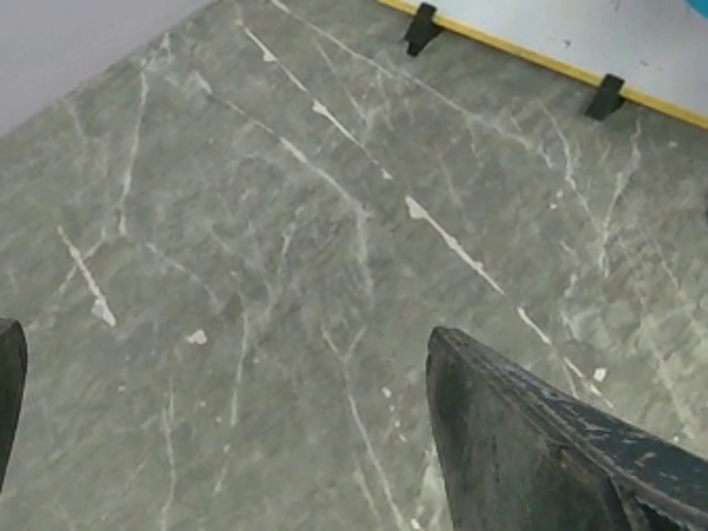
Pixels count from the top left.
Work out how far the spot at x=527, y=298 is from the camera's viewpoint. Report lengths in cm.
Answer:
Approximately 55.6 cm.
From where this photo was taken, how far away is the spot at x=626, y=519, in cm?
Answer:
It's 8.1 cm away.
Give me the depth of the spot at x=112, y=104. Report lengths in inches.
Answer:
Around 26.6 in.
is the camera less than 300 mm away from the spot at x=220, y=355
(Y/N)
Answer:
N
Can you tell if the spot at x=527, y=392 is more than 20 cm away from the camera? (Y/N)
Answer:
N
